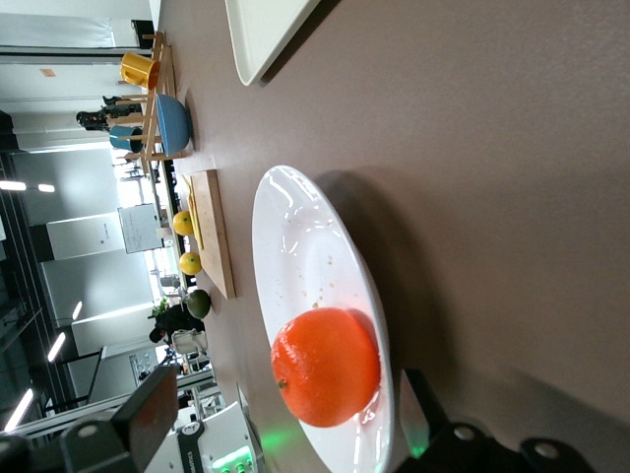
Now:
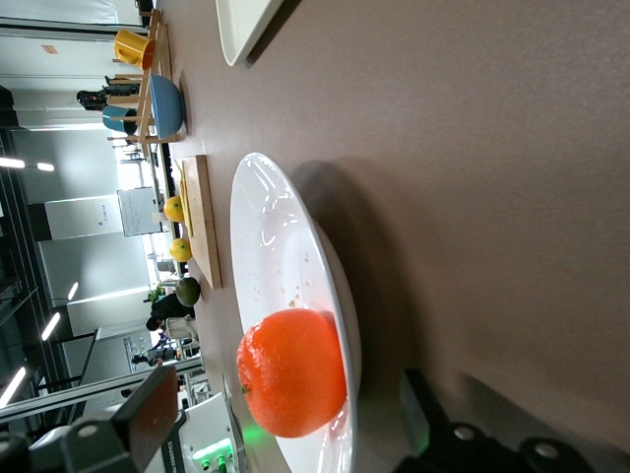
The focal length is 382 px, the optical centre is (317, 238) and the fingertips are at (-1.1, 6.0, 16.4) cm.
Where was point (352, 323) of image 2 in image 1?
[381, 319]
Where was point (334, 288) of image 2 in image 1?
[363, 285]
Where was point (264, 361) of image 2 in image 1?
[300, 355]
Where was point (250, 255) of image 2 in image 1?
[272, 262]
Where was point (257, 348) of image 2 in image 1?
[292, 344]
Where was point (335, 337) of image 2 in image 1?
[364, 332]
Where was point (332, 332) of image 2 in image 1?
[360, 327]
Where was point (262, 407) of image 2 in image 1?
[299, 399]
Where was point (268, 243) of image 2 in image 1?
[290, 250]
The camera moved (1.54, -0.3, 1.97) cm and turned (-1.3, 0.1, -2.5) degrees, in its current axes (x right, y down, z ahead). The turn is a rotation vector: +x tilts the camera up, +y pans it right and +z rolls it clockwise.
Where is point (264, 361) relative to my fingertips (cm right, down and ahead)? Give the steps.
Match in image 1: (300, 355)
Lens distortion: small
With the camera's turn undone = (300, 355) rotated by (1.3, -0.1, 2.5) degrees = (295, 345)
Shift in x = 295 - 264 = 31 px
Pixels from centre = 295 - 317 = -22 px
Depth = (focal length * move right - pixels from centre * move ahead) / shift = (382 * 1.54 - (-22) * 1.97) / 31 = (588.28 - (-43.34)) / 31 = 631.62 / 31 = 20.4 cm
Right of the camera = (x - centre x) * depth / focal length = (264 - 317) * 20.4 / 382 = -2.8 cm
Down from the camera = (y - centre y) * depth / focal length = (361 - 238) * 20.4 / 382 = 6.6 cm
Offset = (right, down, depth) - fingertips = (-2.8, 6.6, 20.4) - (-1.1, 6.0, 16.4) = (-1.7, 0.6, 4.0) cm
Between the fingers? no
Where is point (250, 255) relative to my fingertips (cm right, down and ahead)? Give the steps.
Match in image 1: (272, 262)
Lens distortion: small
With the camera's turn undone = (272, 262) rotated by (1.3, -0.1, 2.5) degrees = (271, 251)
Shift in x = 271 - 250 = 21 px
Pixels from centre = 271 - 317 = -46 px
Depth = (focal length * move right - pixels from centre * move ahead) / shift = (382 * 1.54 - (-46) * 1.97) / 21 = (588.28 - (-90.62)) / 21 = 678.9 / 21 = 32.3 cm
Right of the camera = (x - centre x) * depth / focal length = (250 - 317) * 32.3 / 382 = -5.7 cm
Down from the camera = (y - centre y) * depth / focal length = (255 - 238) * 32.3 / 382 = 1.4 cm
Offset = (right, down, depth) - fingertips = (-5.7, 1.4, 32.3) - (-1.1, 6.0, 16.4) = (-4.6, -4.6, 15.9) cm
Between the fingers? no
